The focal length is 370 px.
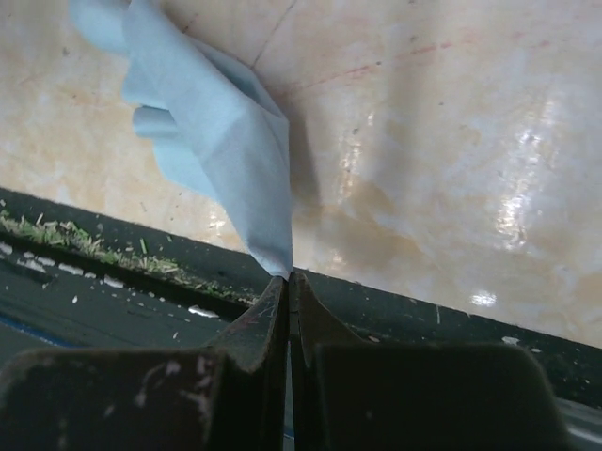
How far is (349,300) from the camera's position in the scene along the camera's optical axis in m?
0.20

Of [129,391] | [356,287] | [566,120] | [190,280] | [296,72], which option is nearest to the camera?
[129,391]

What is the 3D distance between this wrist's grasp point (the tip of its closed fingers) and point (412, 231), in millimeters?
57

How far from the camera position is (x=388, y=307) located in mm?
192

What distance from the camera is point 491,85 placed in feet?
0.44

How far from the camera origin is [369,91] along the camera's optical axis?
14.9cm

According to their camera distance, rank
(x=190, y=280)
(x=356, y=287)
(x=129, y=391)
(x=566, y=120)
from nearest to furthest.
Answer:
(x=129, y=391) → (x=566, y=120) → (x=356, y=287) → (x=190, y=280)

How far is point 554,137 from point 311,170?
0.308 feet

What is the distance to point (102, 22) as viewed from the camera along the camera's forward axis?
0.514 feet

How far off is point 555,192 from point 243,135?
120 mm

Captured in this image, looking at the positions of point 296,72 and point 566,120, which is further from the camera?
point 296,72

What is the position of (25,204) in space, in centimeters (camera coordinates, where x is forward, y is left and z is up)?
(25.7, 19.4, 1.7)

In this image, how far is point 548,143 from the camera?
134 mm

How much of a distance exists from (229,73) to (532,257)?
0.480 feet

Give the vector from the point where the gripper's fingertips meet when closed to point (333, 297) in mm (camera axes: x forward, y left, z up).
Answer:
(52, -21, -17)

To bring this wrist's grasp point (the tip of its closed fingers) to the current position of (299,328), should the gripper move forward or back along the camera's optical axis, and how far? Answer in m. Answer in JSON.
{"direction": "back", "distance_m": 0.060}

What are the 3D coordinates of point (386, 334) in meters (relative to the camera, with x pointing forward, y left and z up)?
(0.197, -0.046, -0.057)

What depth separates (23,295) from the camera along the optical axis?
0.26 m

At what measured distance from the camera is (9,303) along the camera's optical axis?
0.27m

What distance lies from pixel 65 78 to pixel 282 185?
14.4 cm

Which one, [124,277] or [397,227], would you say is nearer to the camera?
[397,227]

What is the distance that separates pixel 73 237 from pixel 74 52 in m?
0.12

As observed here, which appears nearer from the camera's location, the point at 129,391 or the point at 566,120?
the point at 129,391

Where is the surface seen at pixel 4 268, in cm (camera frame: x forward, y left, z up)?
(25.7, 20.9, -2.8)

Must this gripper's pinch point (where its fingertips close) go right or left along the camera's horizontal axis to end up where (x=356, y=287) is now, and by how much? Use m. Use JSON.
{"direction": "right", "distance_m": 0.033}

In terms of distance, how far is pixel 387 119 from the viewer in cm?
15.0

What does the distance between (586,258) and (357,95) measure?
0.362 ft
